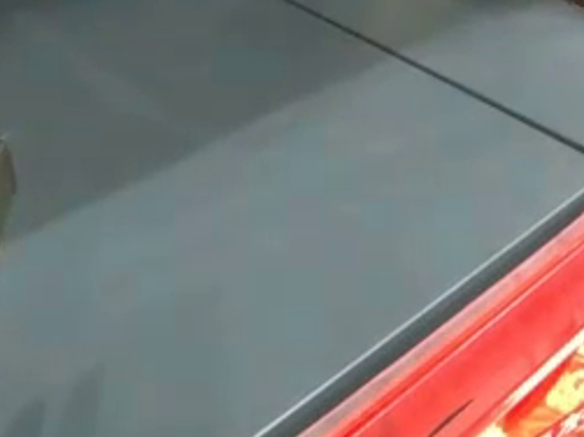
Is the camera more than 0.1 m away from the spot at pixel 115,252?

yes

